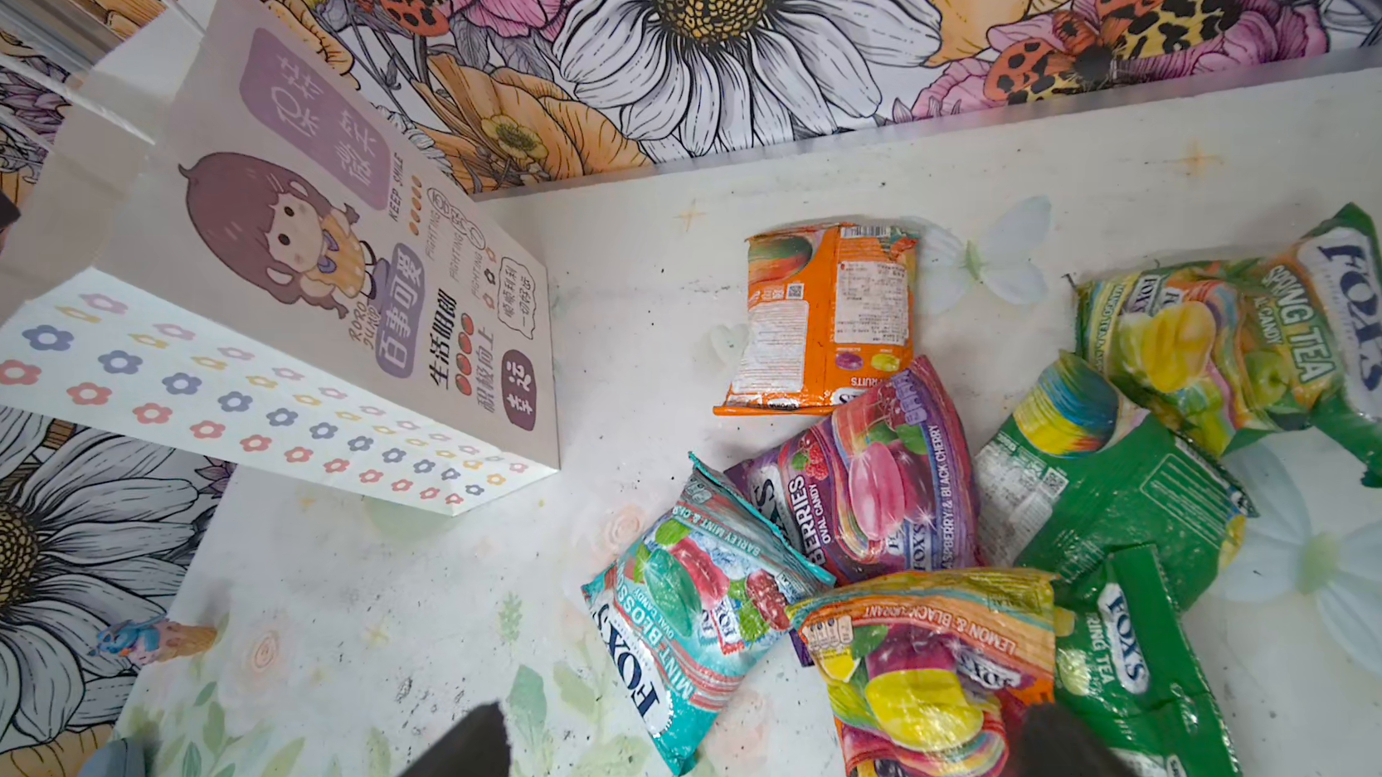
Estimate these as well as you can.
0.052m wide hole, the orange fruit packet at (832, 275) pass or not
No
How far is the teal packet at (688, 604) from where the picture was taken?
0.330m
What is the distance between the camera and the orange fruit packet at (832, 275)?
0.387m
